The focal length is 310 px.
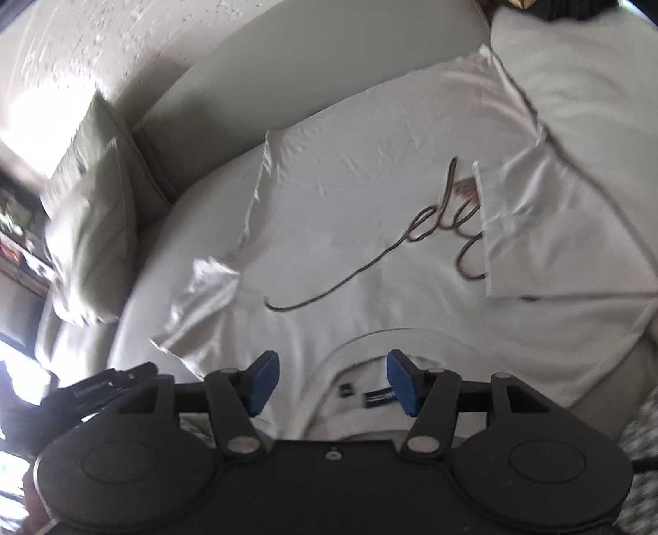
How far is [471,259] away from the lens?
21.1 centimetres

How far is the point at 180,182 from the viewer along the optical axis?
2.344ft

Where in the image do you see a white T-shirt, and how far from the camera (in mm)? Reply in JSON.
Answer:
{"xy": [370, 231], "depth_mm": 285}

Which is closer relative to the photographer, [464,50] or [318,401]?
[318,401]

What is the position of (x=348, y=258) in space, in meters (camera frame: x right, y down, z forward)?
(0.011, -0.027, 0.279)

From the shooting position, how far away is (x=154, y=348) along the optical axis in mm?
400

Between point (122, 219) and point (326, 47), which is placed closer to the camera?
point (326, 47)

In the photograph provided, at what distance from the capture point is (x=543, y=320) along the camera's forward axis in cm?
16.0

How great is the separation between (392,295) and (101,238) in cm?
73.6

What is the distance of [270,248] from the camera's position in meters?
0.35

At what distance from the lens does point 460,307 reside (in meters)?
0.20

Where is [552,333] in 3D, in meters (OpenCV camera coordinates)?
(0.133, 0.028, 0.153)

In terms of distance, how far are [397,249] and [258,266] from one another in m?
0.17

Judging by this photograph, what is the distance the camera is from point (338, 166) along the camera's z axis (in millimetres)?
376

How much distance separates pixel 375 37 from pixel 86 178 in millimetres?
767

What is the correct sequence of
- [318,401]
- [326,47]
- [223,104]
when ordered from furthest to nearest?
[223,104] > [326,47] > [318,401]

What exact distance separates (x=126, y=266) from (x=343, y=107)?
23.93 inches

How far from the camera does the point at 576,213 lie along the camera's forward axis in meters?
0.18
